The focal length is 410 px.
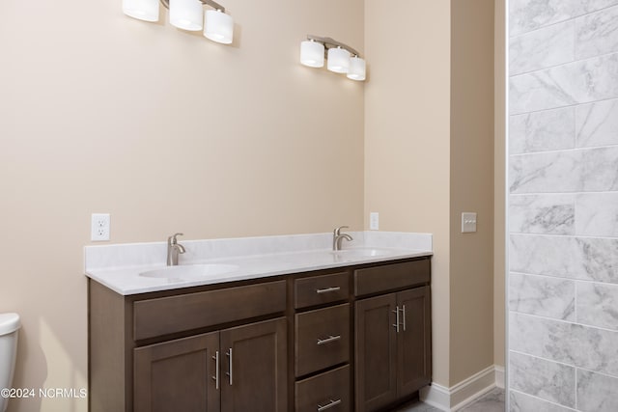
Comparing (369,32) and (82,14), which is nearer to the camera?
(82,14)

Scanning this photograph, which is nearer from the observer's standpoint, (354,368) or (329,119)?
(354,368)

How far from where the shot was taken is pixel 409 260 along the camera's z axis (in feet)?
7.79

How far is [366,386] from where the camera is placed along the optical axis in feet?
6.86

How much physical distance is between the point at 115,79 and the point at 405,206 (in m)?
1.78

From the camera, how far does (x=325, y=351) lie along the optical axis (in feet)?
6.25

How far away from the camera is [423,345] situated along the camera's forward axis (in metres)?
2.43

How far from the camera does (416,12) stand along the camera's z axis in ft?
8.56

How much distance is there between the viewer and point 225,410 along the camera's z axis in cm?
155

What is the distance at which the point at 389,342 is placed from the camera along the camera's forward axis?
2219 millimetres

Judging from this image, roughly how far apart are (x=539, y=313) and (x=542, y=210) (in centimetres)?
29

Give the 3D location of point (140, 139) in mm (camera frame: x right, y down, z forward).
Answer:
(-784, -310, 1914)

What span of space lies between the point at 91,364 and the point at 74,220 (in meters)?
0.61

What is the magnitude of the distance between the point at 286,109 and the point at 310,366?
1.44m

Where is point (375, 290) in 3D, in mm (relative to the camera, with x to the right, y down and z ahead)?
(345, 443, 2146)

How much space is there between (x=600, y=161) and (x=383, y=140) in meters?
1.78

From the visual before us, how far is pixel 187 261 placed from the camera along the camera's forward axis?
2.02 m

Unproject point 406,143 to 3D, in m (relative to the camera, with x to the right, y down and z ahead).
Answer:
(0.62, -0.40, 2.64)

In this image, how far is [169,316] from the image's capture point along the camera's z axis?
1.42 metres

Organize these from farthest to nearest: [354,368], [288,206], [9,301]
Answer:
[288,206]
[354,368]
[9,301]

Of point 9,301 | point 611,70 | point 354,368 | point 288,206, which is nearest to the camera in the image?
point 611,70

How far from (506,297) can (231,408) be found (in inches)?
42.1

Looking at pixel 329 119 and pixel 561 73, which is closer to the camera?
pixel 561 73
